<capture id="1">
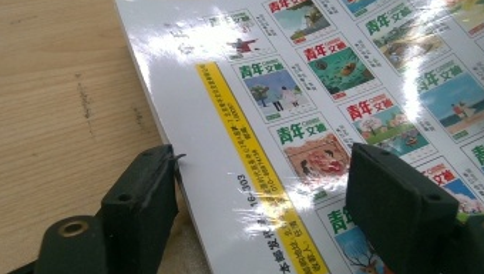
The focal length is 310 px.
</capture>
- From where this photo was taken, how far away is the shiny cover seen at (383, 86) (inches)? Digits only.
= 5.6
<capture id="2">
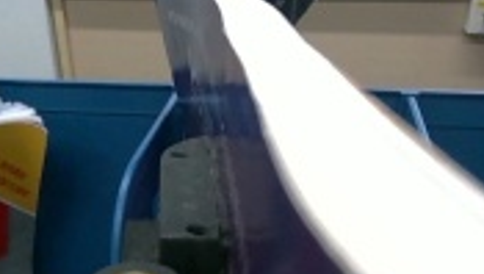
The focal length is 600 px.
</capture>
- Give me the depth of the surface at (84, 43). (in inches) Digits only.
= 56.4
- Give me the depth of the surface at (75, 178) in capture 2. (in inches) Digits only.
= 9.7
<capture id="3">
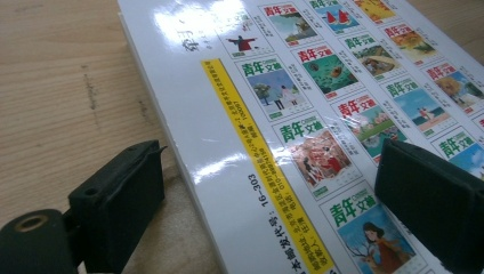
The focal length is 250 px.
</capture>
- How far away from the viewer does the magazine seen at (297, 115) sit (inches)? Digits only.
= 4.3
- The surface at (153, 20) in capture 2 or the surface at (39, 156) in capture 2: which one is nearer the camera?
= surface at (39, 156) in capture 2
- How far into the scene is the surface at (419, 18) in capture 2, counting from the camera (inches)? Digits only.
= 51.8
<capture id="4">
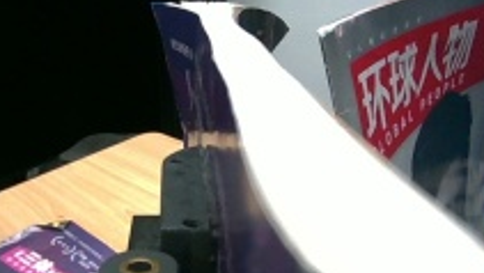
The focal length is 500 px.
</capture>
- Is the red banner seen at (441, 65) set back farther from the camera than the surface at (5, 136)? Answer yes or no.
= no
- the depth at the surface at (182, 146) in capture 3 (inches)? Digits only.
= 3.5
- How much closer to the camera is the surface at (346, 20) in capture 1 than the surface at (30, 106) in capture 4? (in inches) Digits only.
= 56.7
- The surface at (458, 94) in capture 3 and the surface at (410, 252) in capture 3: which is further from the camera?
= surface at (458, 94) in capture 3
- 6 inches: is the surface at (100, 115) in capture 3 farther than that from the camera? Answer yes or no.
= no
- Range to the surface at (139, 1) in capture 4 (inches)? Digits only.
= 69.3
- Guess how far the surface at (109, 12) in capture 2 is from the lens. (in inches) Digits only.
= 54.8
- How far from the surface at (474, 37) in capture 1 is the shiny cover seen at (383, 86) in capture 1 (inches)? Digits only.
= 1.8
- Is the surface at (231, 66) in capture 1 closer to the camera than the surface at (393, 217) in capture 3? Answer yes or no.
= no
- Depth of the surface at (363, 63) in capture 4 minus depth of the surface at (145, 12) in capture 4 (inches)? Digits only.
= -60.5
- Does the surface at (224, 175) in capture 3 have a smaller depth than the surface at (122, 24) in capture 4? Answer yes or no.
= yes
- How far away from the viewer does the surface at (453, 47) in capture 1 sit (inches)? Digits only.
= 5.7
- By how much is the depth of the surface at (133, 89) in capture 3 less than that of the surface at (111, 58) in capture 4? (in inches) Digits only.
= 64.9
